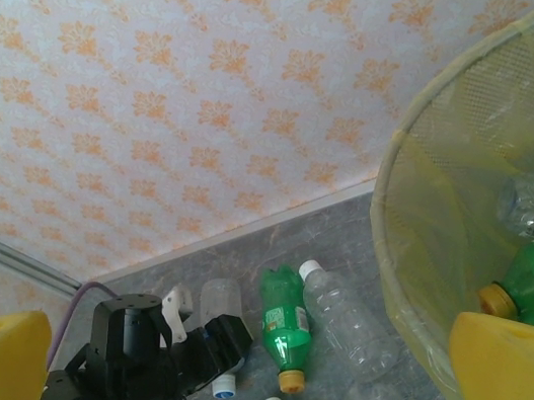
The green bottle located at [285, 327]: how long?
15.5 cm
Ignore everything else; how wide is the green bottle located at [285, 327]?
5.7 cm
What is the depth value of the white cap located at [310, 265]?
54.8 cm
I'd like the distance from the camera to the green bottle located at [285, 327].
49.5 cm
